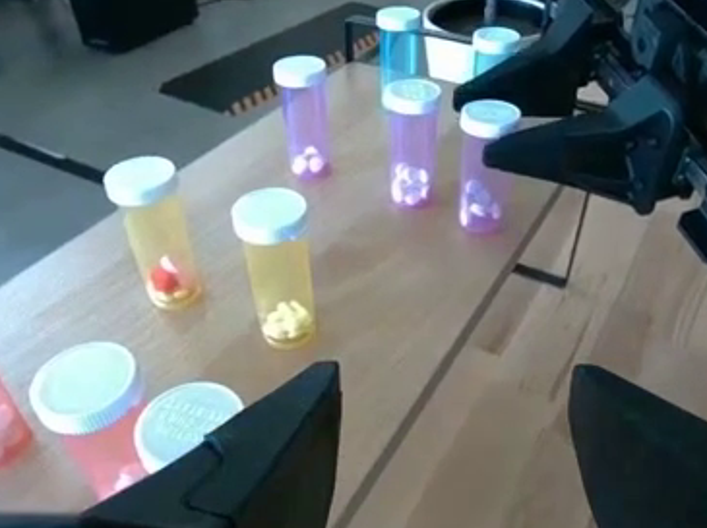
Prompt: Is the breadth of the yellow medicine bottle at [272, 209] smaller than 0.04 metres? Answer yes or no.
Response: Yes

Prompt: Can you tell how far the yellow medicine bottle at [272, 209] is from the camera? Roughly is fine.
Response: 0.22 metres

